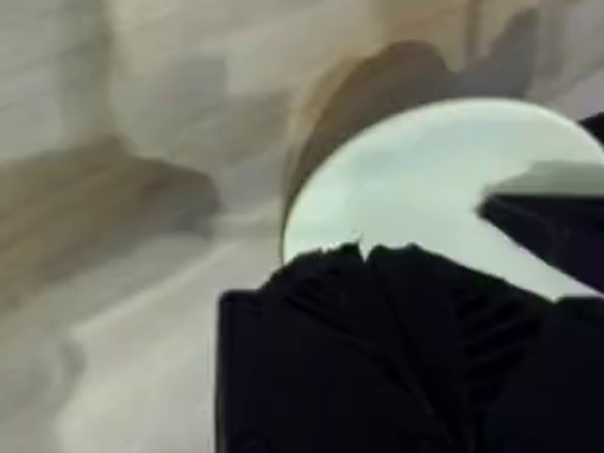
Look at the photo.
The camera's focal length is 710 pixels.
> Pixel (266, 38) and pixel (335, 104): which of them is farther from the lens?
pixel (335, 104)
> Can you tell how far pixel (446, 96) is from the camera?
28.9 cm
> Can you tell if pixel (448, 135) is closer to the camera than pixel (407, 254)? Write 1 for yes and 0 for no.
0
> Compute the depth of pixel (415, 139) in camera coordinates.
23.5 cm
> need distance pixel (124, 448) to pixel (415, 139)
14.5 cm
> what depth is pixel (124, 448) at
24.7 cm
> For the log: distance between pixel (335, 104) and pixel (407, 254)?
7.6 cm
